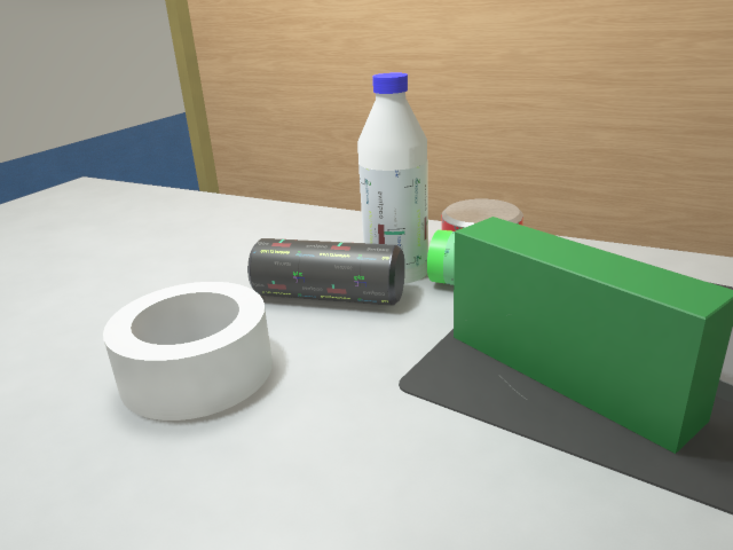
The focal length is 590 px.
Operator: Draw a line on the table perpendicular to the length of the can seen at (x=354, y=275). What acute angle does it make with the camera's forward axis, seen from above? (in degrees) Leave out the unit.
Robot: 14
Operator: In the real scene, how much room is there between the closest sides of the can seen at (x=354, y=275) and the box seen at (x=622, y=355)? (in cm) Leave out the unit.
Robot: 6.2
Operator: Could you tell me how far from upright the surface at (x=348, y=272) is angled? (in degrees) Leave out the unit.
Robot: 27
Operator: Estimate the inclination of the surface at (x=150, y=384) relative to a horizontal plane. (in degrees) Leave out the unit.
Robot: 90
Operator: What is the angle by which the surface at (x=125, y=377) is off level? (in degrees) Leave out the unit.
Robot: 89
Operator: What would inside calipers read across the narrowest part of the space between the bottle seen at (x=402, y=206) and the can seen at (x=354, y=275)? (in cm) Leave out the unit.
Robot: 0.7
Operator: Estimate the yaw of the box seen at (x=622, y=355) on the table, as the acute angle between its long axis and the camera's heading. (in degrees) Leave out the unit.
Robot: 37
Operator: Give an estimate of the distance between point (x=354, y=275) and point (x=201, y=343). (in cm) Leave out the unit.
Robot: 15.3
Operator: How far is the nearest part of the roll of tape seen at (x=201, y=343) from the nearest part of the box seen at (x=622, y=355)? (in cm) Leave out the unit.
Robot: 14.2
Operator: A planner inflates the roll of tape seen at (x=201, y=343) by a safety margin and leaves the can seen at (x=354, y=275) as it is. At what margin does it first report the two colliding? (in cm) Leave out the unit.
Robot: 4.8
